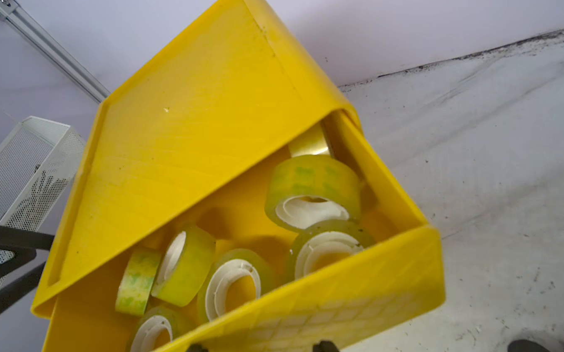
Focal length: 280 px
pixel (39, 153) distance from lens ... 0.510 metres
Euclidean pixel (348, 56)–pixel (479, 271) ... 0.303 metres
pixel (479, 271) camera range ... 0.254 metres
camera depth of pixel (197, 126) ... 0.153 metres
